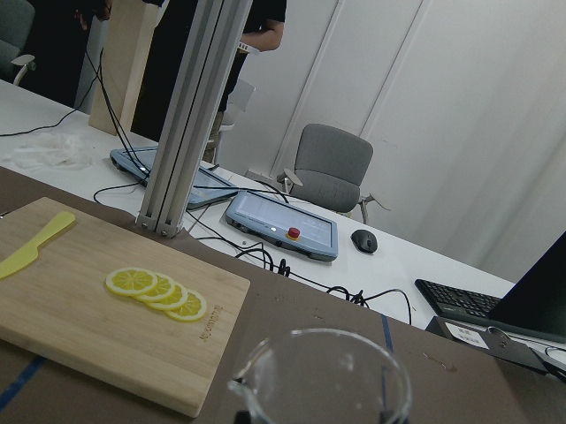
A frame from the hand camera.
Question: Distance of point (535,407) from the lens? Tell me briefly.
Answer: About 0.62 m from the camera.

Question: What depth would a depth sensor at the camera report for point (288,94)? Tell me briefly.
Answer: Roughly 2.43 m.

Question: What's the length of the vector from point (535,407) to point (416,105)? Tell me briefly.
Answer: Roughly 2.04 m.

